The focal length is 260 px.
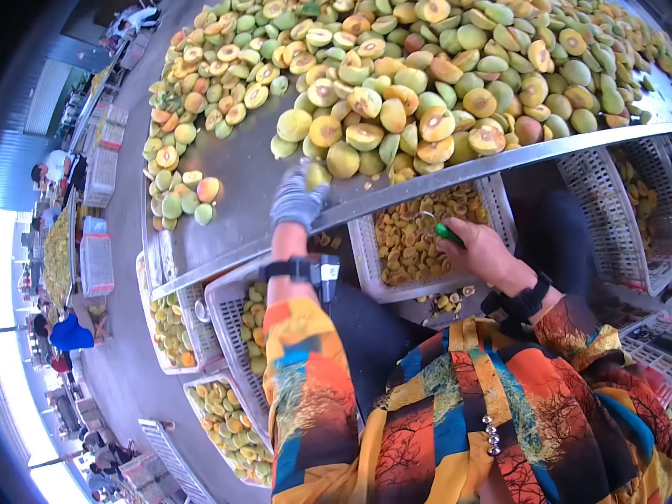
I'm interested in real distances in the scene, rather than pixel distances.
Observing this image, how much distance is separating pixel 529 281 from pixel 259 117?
2.128 ft

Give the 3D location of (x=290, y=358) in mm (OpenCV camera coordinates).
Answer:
(-57, 127, 291)

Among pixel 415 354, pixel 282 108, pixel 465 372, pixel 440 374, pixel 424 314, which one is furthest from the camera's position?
pixel 424 314

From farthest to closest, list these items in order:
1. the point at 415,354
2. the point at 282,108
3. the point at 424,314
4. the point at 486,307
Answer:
the point at 424,314, the point at 282,108, the point at 415,354, the point at 486,307

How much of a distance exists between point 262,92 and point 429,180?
0.449m

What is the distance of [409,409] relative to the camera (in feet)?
0.794

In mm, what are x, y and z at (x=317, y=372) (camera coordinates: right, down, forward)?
(-23, 140, 278)

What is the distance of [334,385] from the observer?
0.914 feet

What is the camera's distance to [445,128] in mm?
317

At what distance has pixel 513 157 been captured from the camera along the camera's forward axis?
0.301 m

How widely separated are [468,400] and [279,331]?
0.230 m

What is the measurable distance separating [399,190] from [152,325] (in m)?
1.149

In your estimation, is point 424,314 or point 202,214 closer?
point 202,214

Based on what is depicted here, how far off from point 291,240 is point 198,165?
0.493 m

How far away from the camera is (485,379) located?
218mm

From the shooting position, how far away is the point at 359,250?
1.921ft

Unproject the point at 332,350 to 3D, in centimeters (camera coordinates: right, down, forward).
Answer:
(-0.7, 13.3, 33.3)

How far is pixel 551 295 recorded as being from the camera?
0.239 m

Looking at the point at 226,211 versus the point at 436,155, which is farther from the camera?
the point at 226,211

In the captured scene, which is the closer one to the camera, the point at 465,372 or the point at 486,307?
the point at 465,372

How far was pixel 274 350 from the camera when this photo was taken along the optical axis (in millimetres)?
302

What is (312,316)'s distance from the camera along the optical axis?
1.058ft

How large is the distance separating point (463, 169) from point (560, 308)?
0.780 ft
